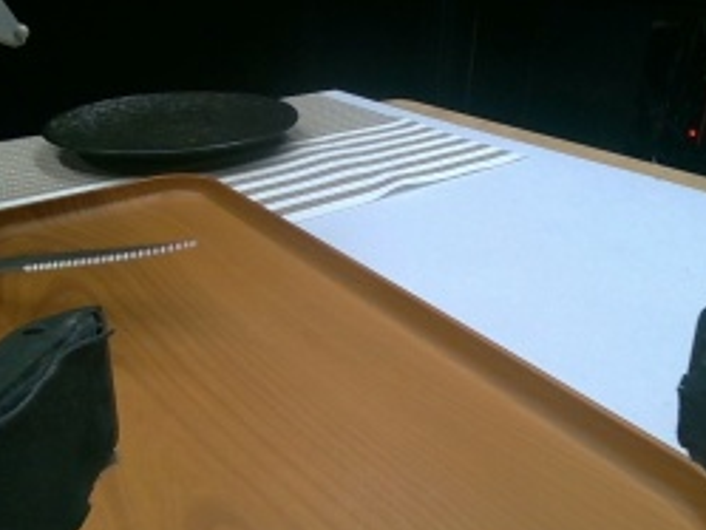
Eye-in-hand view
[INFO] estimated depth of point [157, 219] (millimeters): 372
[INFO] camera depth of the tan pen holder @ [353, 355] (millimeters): no tan pen holder in view
